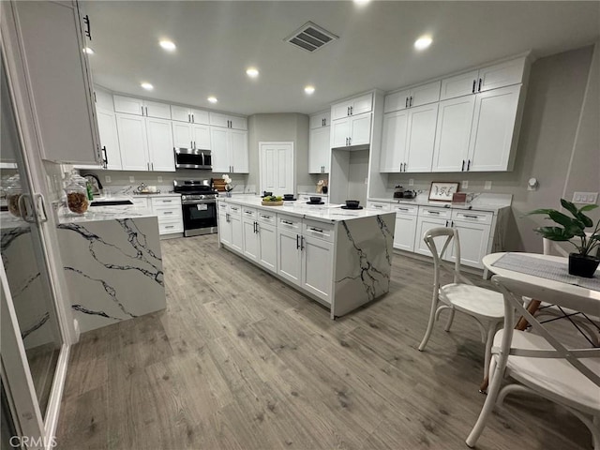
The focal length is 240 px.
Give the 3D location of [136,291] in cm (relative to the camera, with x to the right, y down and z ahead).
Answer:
(-143, 58, 206)

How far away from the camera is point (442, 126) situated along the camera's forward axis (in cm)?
352

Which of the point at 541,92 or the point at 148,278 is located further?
the point at 541,92

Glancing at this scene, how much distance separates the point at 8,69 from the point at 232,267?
2.51 m

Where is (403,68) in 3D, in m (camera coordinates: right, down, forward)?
(1.41, -2.12, 3.22)

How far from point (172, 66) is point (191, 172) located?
2.45 m

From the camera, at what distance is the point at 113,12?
2.15 m

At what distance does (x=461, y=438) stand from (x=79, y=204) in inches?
121

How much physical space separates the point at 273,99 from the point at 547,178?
14.3 feet

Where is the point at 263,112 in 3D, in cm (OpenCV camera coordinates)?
(-83, -259, 542)

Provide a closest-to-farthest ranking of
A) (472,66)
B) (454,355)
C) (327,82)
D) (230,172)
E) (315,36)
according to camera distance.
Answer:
(454,355)
(315,36)
(472,66)
(327,82)
(230,172)

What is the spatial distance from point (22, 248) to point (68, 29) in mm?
1418

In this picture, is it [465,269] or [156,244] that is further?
[465,269]

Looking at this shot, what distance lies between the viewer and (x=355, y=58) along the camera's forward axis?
2.97 m

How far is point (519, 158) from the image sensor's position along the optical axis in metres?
3.12

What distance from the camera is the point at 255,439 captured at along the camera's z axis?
1.13 meters

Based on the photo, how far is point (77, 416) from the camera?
1.21 m

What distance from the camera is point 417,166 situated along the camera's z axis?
386 cm

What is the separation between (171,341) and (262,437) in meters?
1.04

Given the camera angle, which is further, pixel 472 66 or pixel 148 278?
pixel 472 66

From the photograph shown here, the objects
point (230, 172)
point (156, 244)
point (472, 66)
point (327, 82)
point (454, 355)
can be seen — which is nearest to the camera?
point (454, 355)

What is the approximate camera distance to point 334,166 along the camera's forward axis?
496cm

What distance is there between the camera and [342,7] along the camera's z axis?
6.83 ft
